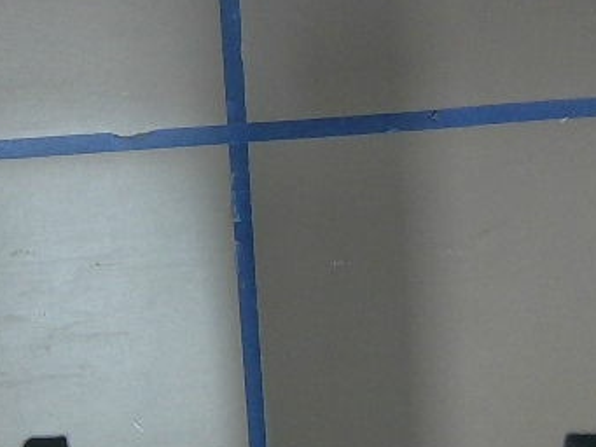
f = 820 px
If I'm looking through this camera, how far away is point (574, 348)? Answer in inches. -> Looks like 18.1 inches.
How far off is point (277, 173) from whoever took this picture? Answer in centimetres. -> Somewhere near 42.1 centimetres.
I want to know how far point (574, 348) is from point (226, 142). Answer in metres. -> 0.224 metres or so.
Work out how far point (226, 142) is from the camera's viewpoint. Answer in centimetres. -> Depth: 41.4 centimetres.
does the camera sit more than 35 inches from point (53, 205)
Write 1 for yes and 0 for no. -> 0
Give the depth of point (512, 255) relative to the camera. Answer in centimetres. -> It's 44.4 centimetres away.
